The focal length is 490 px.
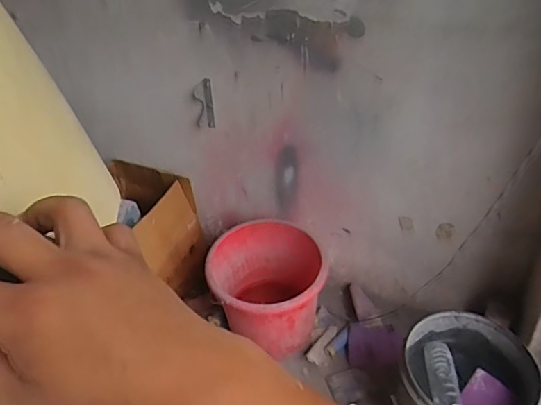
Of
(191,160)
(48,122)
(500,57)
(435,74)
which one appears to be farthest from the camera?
(191,160)

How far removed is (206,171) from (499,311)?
105.7cm

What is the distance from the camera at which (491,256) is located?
1.46 meters

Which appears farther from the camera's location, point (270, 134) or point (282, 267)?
point (282, 267)

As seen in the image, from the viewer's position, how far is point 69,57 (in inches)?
62.58

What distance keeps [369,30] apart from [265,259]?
2.789 feet

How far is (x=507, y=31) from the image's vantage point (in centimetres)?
108.1

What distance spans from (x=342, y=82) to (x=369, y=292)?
0.82m

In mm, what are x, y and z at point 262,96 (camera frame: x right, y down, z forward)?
(-23, -317, 1443)

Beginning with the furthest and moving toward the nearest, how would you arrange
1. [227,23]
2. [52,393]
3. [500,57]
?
[227,23] → [500,57] → [52,393]

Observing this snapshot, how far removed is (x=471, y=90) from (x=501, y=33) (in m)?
0.16

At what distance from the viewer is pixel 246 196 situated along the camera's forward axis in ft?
5.60

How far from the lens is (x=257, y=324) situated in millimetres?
1415

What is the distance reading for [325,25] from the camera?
1.24m

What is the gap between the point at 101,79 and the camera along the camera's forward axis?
160.3cm

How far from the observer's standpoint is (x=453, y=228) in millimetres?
1468

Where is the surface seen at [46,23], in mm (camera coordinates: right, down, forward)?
(-708, -567, 1530)

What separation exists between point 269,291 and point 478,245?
751mm

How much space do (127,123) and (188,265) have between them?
1.785 ft

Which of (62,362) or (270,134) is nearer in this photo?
(62,362)

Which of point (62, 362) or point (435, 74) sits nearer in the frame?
point (62, 362)

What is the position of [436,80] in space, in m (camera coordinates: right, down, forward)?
(0.419, -0.310, 1.230)

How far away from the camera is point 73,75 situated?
1.62m
